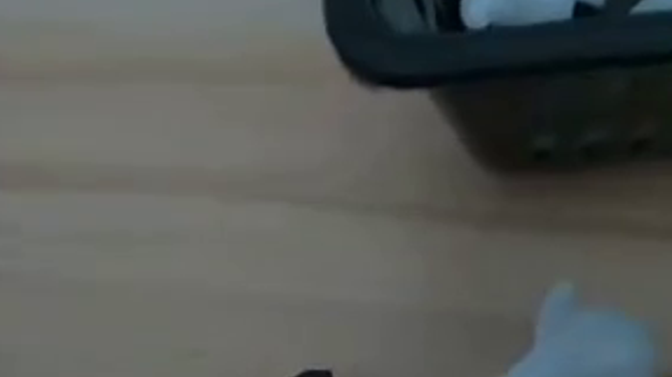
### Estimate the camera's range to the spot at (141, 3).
About 5.8 in

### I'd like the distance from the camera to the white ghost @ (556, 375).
About 4.0 in

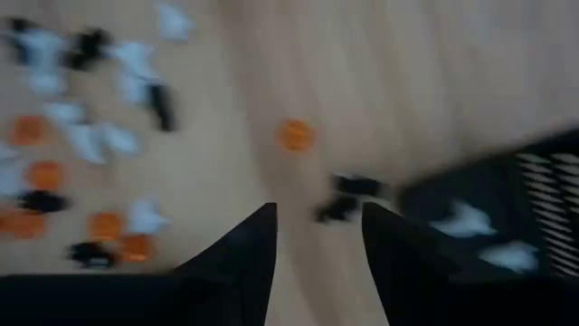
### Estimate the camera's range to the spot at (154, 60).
About 8.5 in

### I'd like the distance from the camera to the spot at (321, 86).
About 8.3 in

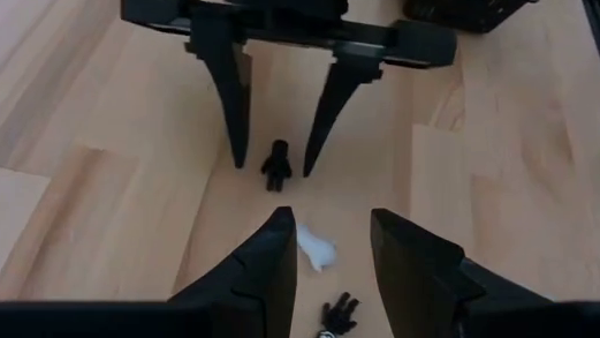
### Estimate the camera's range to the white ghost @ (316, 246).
About 9.2 in

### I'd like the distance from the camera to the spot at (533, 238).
About 10.3 in

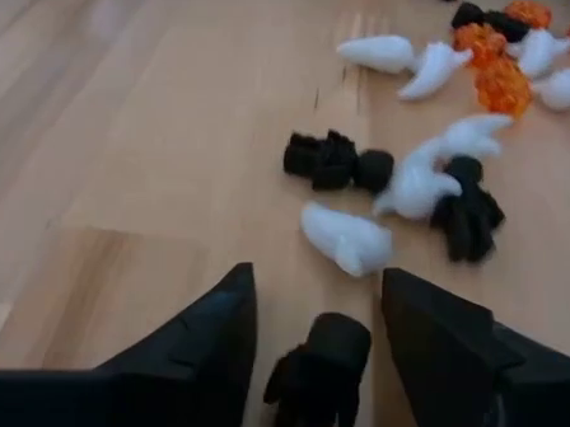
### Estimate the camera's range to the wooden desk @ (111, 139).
About 5.6 in

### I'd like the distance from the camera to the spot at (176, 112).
About 5.9 in

